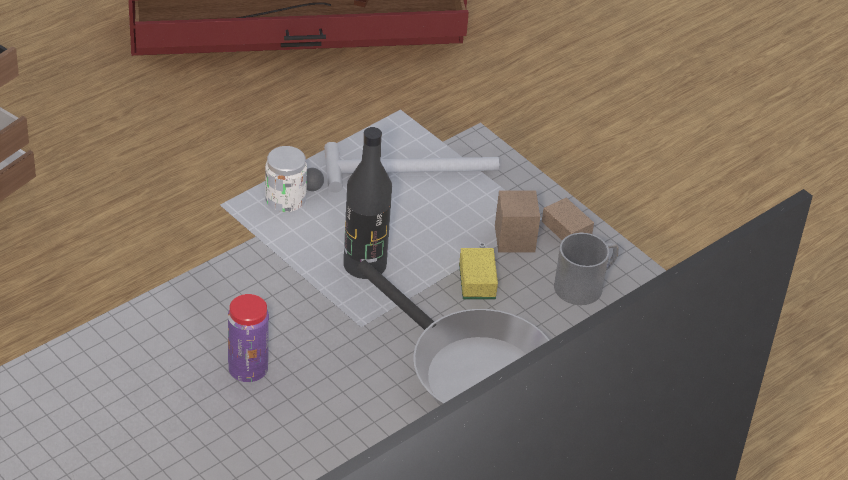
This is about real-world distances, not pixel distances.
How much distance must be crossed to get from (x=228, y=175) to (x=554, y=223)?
1.439 meters

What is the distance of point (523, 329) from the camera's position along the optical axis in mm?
3256

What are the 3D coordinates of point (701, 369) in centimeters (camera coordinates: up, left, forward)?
(-21.2, -45.3, 316.6)

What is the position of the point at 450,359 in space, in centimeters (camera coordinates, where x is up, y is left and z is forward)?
(-19.9, -4.4, 323.5)

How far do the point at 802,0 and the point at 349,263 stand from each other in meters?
2.454

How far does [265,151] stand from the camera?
15.697 feet

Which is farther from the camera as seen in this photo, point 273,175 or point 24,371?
point 273,175

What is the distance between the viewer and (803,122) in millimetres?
5000

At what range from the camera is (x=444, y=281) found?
3.374 metres

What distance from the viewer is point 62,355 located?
319.2 cm

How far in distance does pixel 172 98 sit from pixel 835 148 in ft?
5.542

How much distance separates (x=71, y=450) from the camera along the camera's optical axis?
3.048 meters

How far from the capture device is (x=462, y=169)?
11.716 ft

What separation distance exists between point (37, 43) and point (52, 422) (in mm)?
2146

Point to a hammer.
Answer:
(402, 165)

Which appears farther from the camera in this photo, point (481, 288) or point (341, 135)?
point (341, 135)

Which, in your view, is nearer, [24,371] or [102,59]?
[24,371]

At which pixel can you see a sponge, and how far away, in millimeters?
(478,274), 3332 millimeters

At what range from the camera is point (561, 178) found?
4.782 meters
